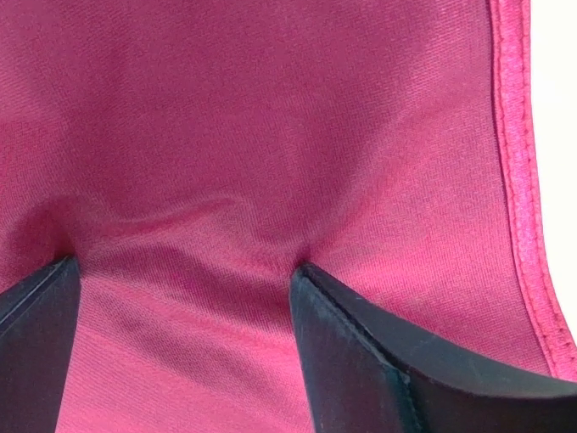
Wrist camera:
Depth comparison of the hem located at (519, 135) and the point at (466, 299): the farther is the point at (466, 299).
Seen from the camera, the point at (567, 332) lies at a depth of 174 mm.
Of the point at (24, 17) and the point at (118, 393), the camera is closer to the point at (24, 17).
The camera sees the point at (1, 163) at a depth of 124 mm.
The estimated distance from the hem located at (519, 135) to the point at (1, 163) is 123 mm.
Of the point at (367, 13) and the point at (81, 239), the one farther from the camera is the point at (81, 239).
